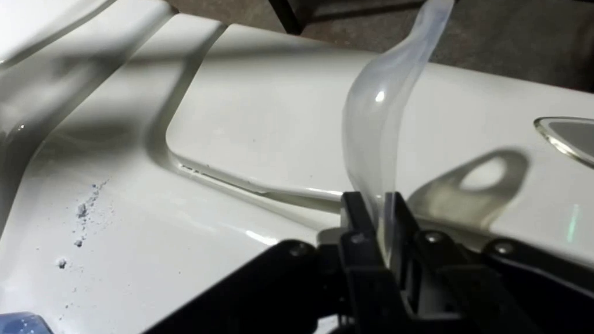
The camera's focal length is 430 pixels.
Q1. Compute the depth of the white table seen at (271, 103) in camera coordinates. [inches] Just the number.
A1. 11.0

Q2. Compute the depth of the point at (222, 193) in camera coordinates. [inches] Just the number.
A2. 9.7

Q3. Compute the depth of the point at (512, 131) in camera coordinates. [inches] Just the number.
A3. 9.2

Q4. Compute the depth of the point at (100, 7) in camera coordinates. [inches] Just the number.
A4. 15.2

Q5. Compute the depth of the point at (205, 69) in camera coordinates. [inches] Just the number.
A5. 12.3

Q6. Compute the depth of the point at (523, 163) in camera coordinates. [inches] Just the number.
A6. 8.7

